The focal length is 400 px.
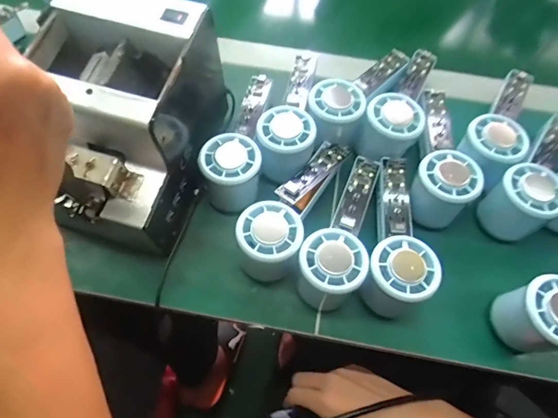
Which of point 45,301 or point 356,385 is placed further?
point 356,385

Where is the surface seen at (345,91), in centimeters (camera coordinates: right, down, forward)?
(6.7, -11.9, 40.7)

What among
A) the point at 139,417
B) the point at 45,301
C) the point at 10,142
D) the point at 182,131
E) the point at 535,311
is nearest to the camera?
the point at 10,142

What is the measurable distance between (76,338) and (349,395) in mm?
279

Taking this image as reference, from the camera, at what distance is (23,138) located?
19.3 cm

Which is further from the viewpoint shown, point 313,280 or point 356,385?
point 356,385

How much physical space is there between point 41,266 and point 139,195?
126mm

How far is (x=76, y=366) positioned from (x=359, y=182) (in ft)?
0.91

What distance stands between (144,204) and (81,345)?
0.412ft

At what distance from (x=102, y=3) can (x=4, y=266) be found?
23.7cm

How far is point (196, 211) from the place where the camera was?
413mm

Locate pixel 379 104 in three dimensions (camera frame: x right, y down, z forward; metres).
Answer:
(0.097, -0.101, 0.392)

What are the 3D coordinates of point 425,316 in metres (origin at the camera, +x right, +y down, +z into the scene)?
(0.135, 0.099, 0.370)

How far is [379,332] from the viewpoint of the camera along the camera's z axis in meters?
0.37

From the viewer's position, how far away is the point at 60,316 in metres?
0.22

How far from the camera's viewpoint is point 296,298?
374 mm

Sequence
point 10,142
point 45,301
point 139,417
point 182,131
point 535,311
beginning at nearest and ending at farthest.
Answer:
point 10,142
point 45,301
point 535,311
point 182,131
point 139,417

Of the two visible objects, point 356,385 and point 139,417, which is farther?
point 139,417

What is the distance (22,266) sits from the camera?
0.665 ft

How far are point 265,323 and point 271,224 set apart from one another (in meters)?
0.10

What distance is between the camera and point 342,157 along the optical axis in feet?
1.30

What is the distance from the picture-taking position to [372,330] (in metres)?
0.37

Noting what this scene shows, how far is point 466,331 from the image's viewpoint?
0.37 metres
